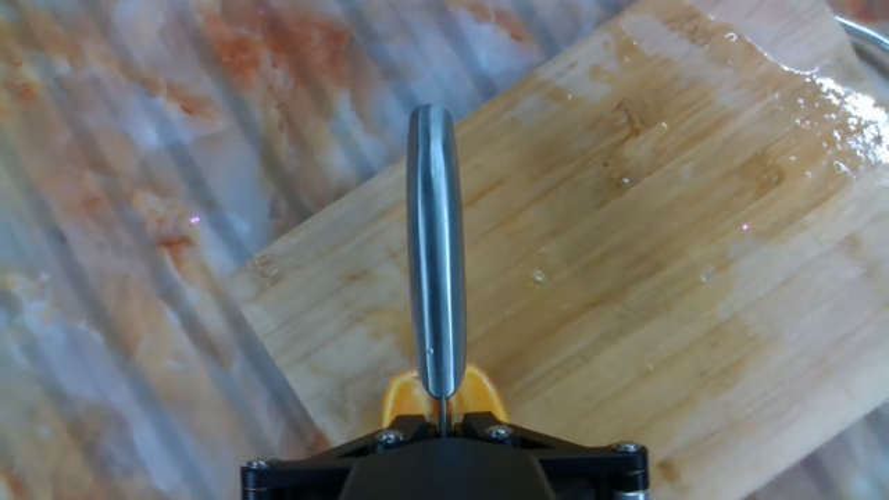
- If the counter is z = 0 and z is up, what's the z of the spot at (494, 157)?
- Its height is 0.016 m.
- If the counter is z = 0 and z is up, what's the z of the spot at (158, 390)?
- Its height is 0.000 m.
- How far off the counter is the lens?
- It's 0.335 m up.
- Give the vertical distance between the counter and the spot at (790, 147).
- Its height is 0.017 m.
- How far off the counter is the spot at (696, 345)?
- Its height is 0.017 m.
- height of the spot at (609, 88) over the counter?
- Its height is 0.017 m.
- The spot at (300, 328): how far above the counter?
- It's 0.017 m up.
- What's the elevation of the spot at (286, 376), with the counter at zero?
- Its height is 0.017 m.
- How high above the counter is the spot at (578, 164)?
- It's 0.017 m up.
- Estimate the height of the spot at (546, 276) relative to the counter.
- Its height is 0.017 m.
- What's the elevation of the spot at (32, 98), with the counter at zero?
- It's 0.000 m up.
